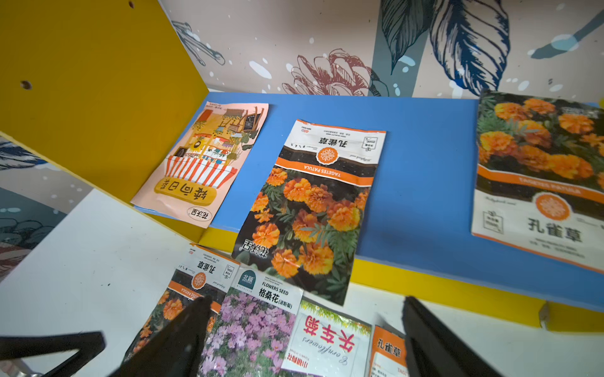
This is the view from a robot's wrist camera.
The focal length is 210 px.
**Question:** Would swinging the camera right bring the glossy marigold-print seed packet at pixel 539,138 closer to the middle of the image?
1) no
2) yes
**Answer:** 2

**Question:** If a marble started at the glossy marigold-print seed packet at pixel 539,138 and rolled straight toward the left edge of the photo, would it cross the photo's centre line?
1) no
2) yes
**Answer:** 2

